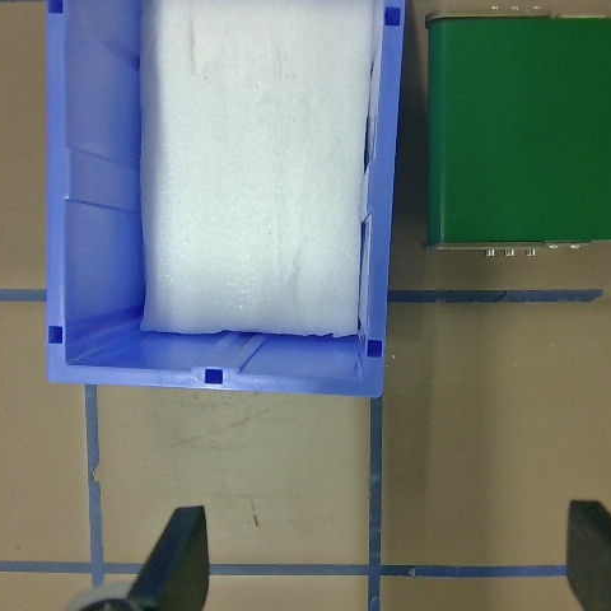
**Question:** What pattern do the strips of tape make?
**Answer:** The strips of tape cross each other to form a grid of straight lines.

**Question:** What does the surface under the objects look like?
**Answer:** It is a flat, brown surface that looks like cardboard, with dark bluish tape on it.

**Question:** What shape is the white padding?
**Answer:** A flat rectangle

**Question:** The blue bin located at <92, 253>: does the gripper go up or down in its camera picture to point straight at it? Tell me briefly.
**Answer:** Shift up.

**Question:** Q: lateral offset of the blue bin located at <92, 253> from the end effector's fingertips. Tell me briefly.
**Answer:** Looks like 6.8 inches left.

